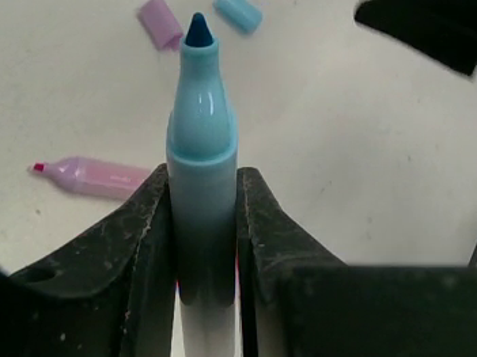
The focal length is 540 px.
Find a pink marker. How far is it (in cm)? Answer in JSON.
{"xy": [83, 175], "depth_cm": 34.7}
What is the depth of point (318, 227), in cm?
43.5
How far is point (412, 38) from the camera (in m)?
0.311
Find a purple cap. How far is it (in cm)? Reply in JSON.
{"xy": [155, 15], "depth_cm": 43.6}
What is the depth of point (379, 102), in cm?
54.9
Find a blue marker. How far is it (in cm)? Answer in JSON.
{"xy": [201, 130], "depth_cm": 9.8}
